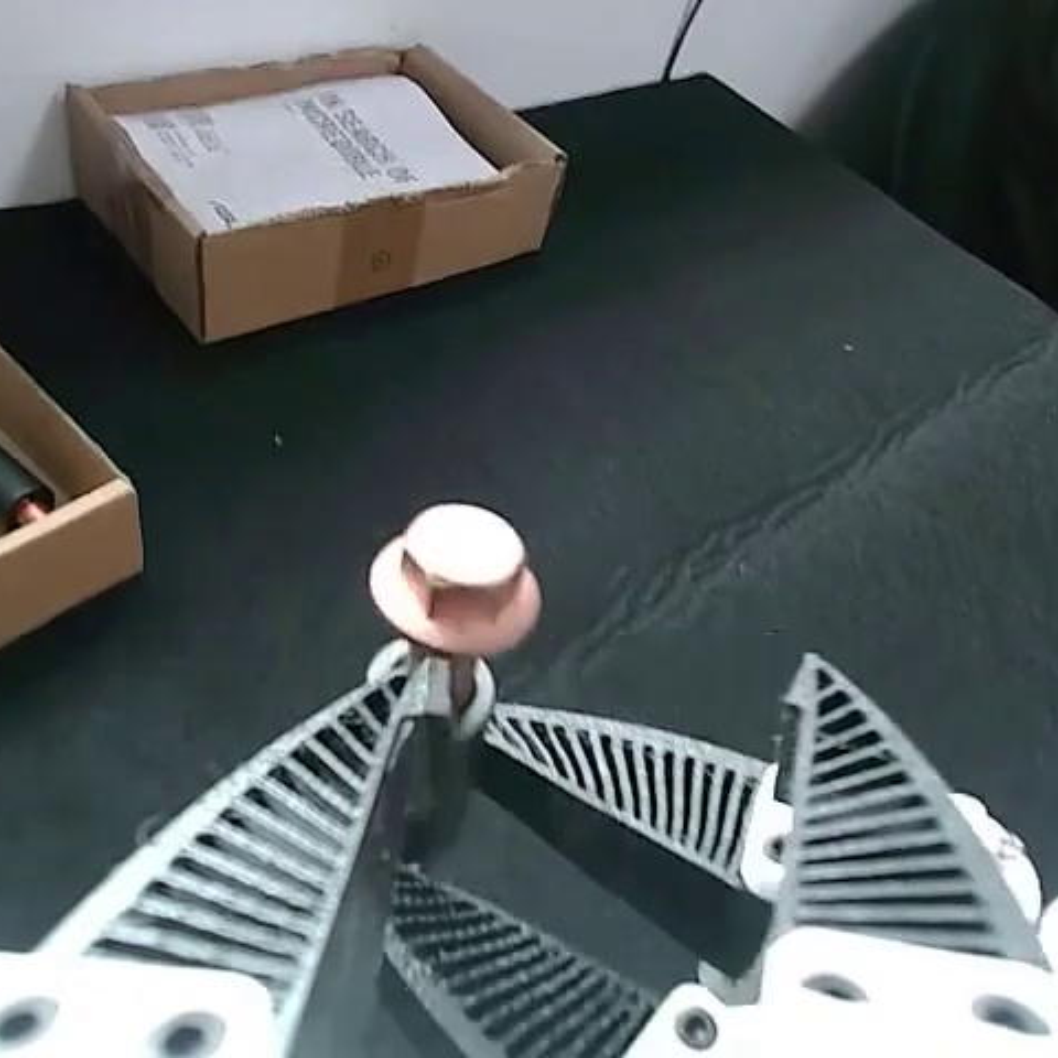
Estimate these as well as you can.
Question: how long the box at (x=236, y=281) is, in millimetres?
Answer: Approx. 195 mm.

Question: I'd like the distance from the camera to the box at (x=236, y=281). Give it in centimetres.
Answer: Approx. 36.7 cm.

